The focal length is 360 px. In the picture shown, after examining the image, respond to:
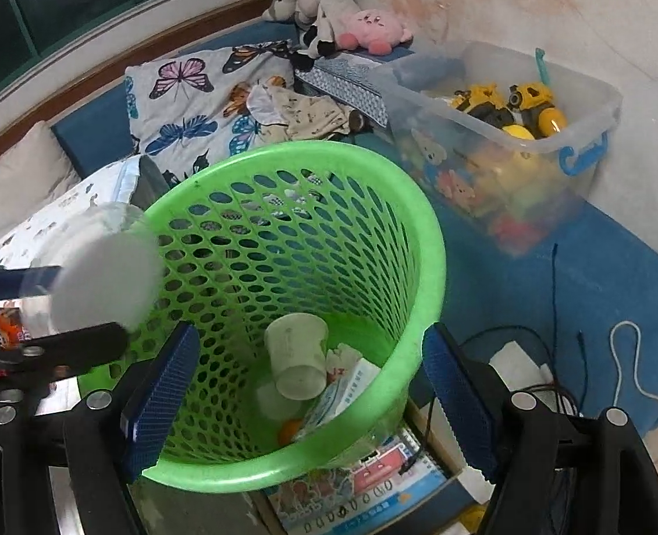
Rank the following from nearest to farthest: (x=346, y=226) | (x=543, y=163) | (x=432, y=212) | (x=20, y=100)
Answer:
(x=432, y=212)
(x=346, y=226)
(x=543, y=163)
(x=20, y=100)

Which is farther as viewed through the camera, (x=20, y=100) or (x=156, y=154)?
(x=20, y=100)

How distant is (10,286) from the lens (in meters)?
0.144

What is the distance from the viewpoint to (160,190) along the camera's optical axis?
557 millimetres

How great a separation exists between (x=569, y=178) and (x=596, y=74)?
0.221 meters

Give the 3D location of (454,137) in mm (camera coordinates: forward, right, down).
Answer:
(543, 211, -211)

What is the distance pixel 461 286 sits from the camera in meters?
0.563

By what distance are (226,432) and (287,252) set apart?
0.198 m

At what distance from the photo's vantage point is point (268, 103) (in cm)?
99.0

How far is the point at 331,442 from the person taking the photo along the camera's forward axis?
5.44 inches

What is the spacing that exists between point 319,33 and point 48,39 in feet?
5.378

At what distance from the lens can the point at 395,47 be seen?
35.36 inches

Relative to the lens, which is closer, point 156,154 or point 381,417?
point 381,417

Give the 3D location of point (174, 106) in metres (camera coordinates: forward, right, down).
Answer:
(0.997, -0.500, -0.512)

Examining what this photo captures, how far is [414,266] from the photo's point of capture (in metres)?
0.214

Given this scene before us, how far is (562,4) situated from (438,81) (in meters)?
0.362

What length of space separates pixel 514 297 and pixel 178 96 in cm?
109.1

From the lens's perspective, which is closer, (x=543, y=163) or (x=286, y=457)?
(x=286, y=457)

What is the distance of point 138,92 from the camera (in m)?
0.964

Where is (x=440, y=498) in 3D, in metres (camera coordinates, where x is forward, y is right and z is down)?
(0.334, 0.128, 0.266)

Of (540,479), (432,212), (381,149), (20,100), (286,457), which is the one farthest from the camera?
(20,100)

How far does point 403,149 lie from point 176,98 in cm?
75.9

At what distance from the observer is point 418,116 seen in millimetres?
606
